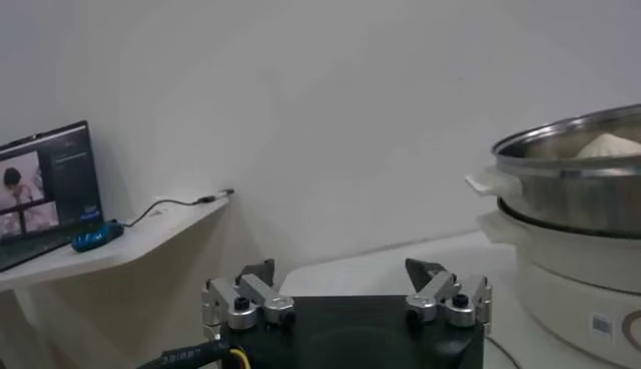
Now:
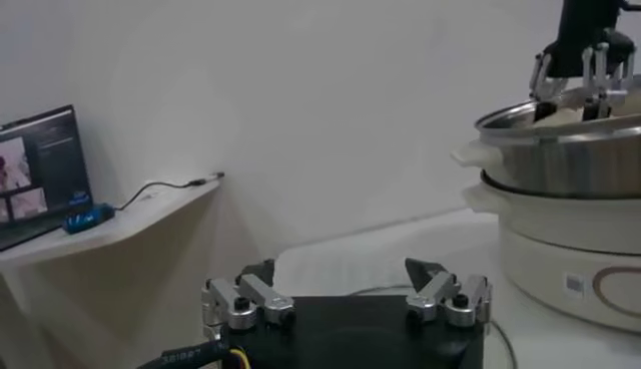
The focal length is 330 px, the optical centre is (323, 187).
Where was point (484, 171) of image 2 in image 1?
[501, 199]
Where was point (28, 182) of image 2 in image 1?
[41, 196]
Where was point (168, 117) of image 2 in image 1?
[180, 134]
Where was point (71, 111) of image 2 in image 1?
[85, 127]
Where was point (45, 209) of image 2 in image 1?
[56, 222]
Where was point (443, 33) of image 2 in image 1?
[457, 53]
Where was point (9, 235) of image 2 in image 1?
[20, 249]
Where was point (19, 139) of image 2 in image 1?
[34, 153]
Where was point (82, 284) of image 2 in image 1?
[90, 298]
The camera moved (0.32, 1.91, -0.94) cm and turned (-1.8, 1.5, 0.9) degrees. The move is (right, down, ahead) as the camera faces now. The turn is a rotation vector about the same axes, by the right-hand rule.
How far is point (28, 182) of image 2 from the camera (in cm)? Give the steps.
Match in image 1: (41, 196)
Lens distortion: small
With the camera's turn undone = (41, 196) rotated by (1.8, -1.5, -0.9) degrees = (26, 190)
Shift in y = 190 − 182 = 8 px, too small to triangulate
Estimated depth ≈ 77.0 cm
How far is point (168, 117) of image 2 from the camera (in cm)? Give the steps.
Match in image 1: (180, 134)
Lens distortion: small
With the camera's turn undone = (180, 134) rotated by (1.8, -1.5, -0.9) degrees = (168, 125)
Shift in y = 125 − 117 = 8 px, too small to triangulate
Estimated depth ≈ 75.4 cm
